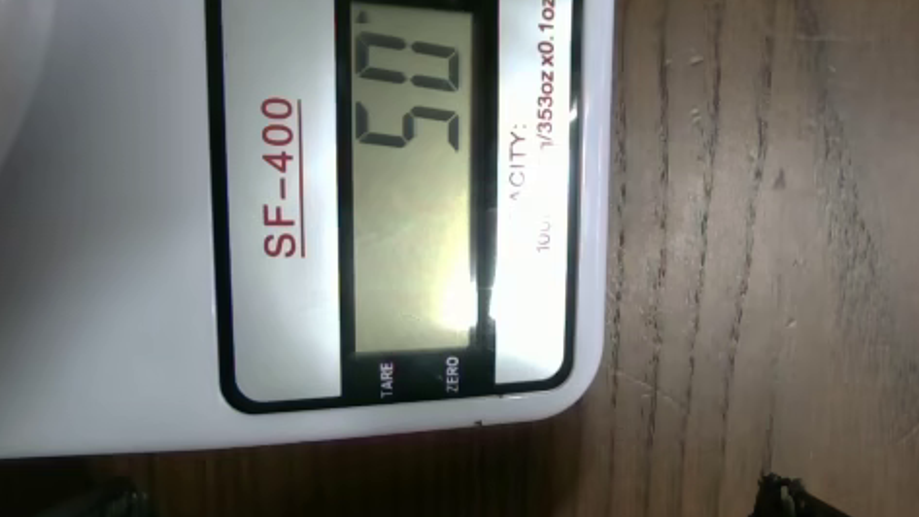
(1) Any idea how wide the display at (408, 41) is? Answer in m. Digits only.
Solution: 0.018
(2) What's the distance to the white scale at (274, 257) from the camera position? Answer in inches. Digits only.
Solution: 3.6
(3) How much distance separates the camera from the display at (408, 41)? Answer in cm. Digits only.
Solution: 9.3
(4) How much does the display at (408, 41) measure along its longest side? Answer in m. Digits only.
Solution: 0.051
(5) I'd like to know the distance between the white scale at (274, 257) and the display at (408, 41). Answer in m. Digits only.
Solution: 0.037
